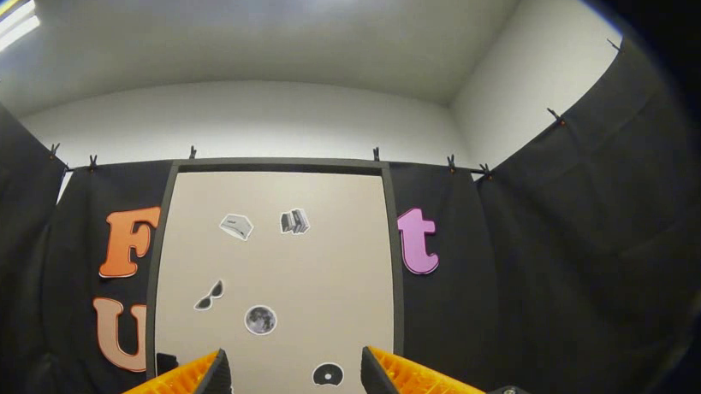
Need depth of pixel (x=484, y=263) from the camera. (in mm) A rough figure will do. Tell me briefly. Pixel (x=484, y=263) appears at a camera distance of 993 millimeters.
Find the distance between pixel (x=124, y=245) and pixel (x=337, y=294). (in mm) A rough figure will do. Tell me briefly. The 3D distance between pixel (x=124, y=245) and pixel (x=337, y=294) comes to 884 millimeters.
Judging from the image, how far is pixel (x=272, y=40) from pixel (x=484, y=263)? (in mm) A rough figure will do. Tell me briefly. The direct distance between pixel (x=272, y=40) and pixel (x=484, y=263) works out to 1798 millimeters.
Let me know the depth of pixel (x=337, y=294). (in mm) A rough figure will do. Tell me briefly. The estimated depth of pixel (x=337, y=294) from the camera is 384 millimeters.
